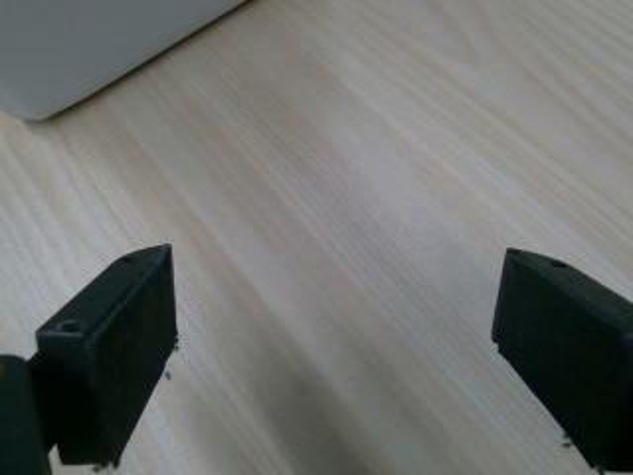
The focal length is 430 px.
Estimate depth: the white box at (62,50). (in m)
0.142 m

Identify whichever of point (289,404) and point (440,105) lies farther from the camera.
Point (440,105)

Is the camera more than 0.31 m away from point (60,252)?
No

